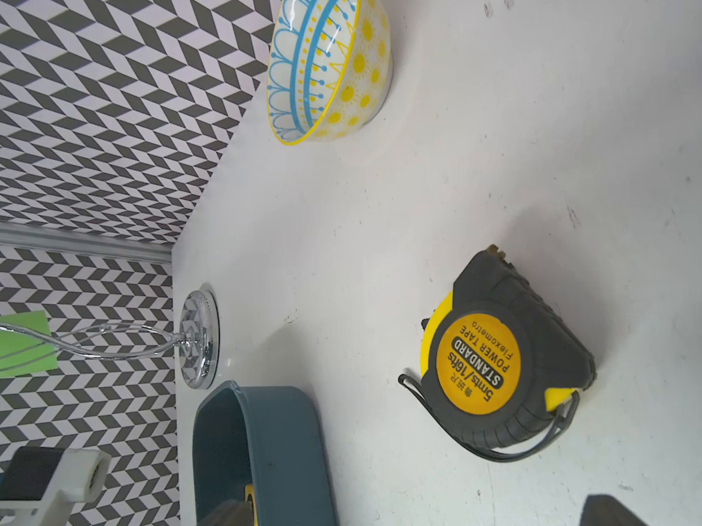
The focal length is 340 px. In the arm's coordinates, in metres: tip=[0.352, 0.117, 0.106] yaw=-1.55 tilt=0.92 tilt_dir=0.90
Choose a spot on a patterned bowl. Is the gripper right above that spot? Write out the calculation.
Patterned bowl: at (332, 57)
Spot straight below the gripper: (509, 453)
Error right in the picture ~ -0.145 m
Error up in the picture ~ 0.248 m
Picture right, in the arm's axes = (cos(yaw), sin(yaw)) = (cos(-1.55), sin(-1.55)) = (0.021, -1.000)
Picture up, in the arm's axes = (-sin(yaw), cos(yaw)) = (1.000, 0.021)
Move = error right * picture right + error up * picture up = -0.145 * (0.021, -1.000) + 0.248 * (1.000, 0.021) = (0.245, 0.150) m
Goal = tip + move = (0.352, 0.117) + (0.245, 0.150) = (0.597, 0.267) m
Distance to move = sqrt(0.245**2 + 0.150**2) = 0.287 m
Lined up (within 0.02 m)? 0.287 >= 0.02, so no
